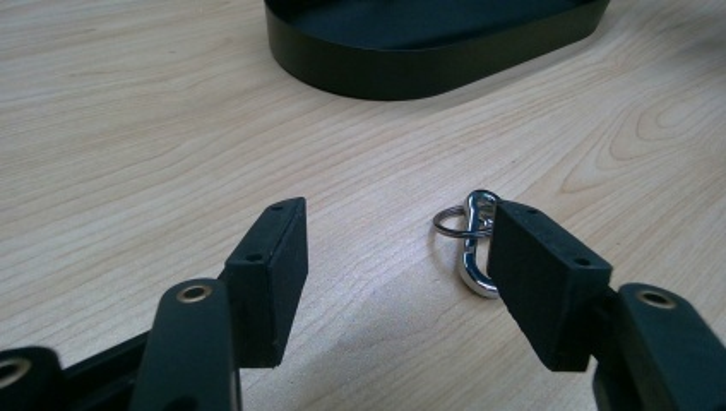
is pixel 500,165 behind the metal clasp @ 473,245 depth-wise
yep

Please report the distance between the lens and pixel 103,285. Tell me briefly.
Estimated at 135 millimeters.

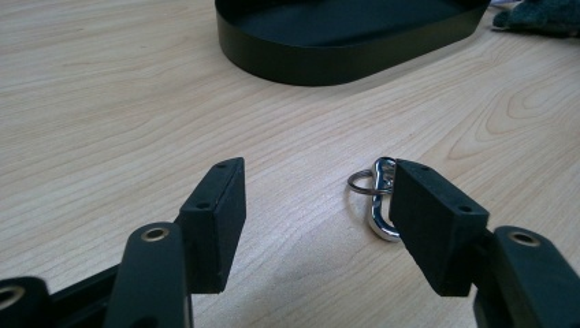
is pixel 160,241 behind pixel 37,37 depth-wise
nope

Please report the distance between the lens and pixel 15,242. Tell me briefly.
Estimated at 132 millimeters.

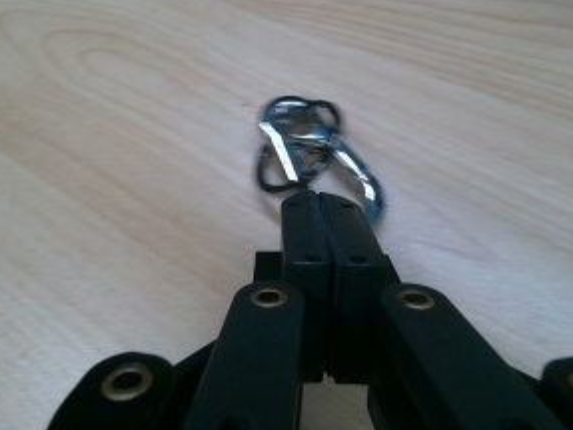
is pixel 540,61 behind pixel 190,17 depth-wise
nope

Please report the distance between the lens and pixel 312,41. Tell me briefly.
Estimated at 148 millimeters.

